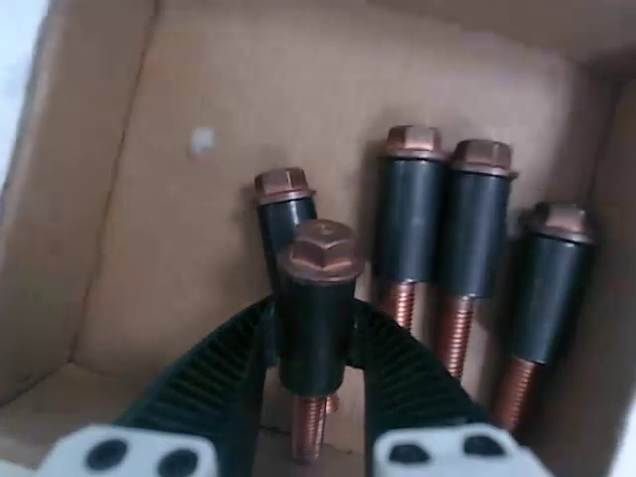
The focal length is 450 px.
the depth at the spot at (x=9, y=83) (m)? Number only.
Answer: 0.152
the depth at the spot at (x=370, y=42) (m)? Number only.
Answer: 0.140
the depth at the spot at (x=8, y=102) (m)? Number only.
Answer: 0.152
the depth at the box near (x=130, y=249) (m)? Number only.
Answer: 0.149
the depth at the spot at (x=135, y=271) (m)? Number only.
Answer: 0.150
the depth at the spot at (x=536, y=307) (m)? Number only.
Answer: 0.132
